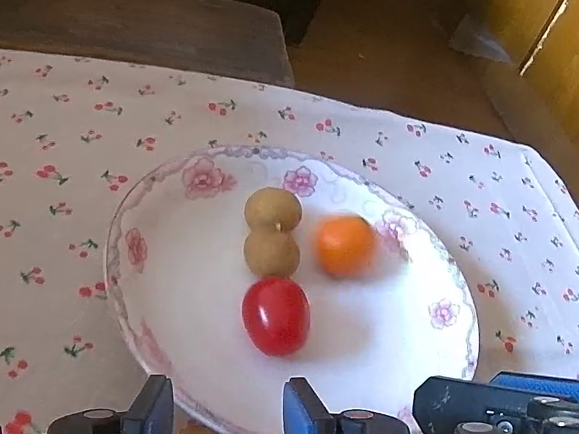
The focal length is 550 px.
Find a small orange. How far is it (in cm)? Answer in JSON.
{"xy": [344, 240], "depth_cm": 27.3}
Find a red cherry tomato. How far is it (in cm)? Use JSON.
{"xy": [275, 312], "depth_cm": 23.9}
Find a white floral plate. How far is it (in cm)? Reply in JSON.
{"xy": [398, 329], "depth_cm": 27.6}
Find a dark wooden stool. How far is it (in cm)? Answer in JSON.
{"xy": [77, 15], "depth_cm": 41.9}
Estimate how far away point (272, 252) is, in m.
0.264
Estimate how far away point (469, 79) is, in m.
1.160
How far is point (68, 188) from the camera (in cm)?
29.5
